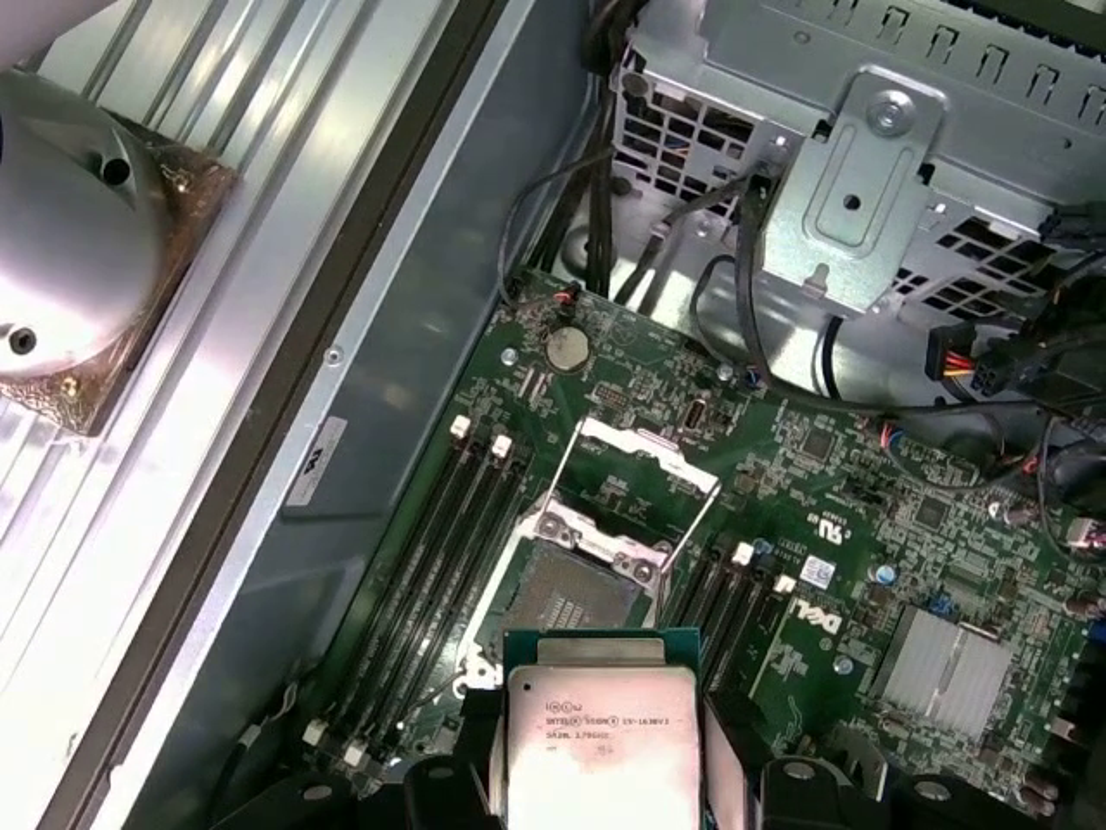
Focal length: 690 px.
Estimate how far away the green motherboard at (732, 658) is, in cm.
30.3
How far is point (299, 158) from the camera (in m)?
0.366
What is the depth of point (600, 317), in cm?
32.4
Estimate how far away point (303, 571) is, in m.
0.243
